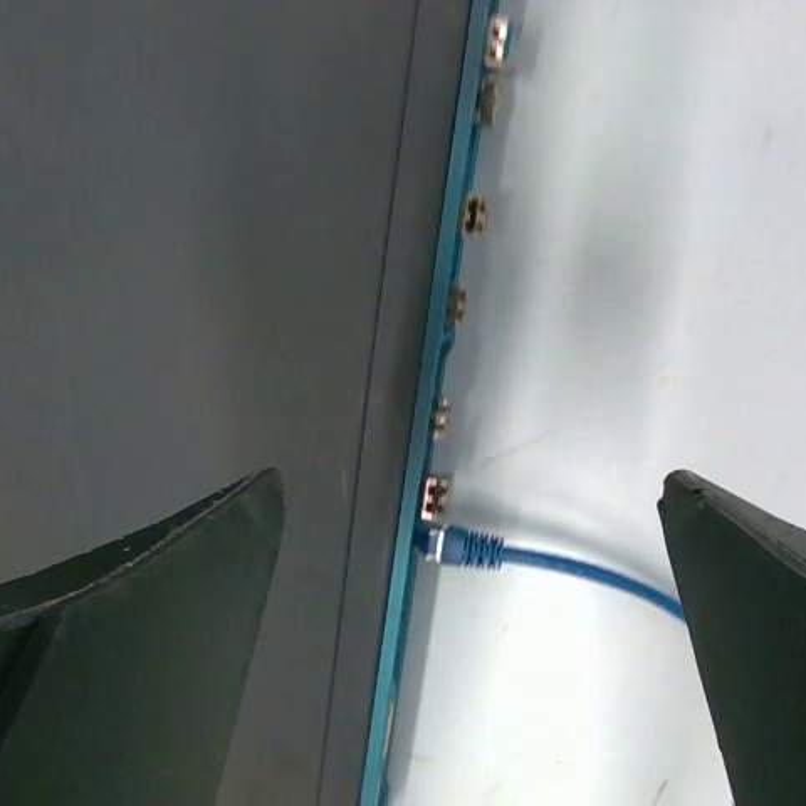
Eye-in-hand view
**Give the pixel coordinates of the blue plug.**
465,548

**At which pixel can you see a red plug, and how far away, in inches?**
not visible

